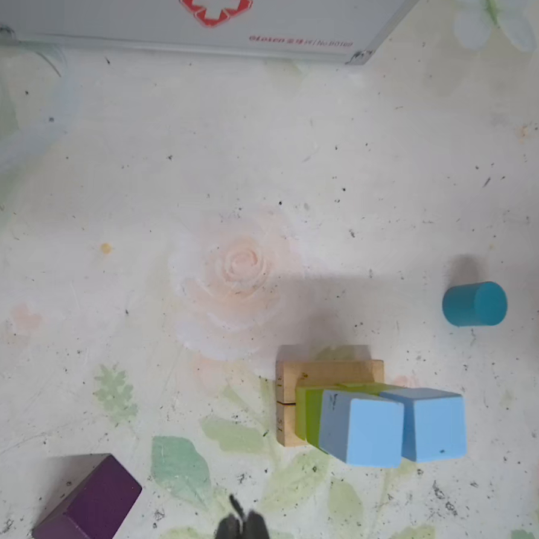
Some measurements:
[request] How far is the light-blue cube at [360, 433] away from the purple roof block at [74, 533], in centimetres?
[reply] About 15.6 centimetres.
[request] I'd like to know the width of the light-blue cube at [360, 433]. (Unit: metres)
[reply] About 0.040 metres.
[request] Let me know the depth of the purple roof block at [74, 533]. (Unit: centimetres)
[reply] About 21.4 centimetres.
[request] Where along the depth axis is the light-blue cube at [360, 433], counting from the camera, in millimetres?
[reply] About 192 millimetres.
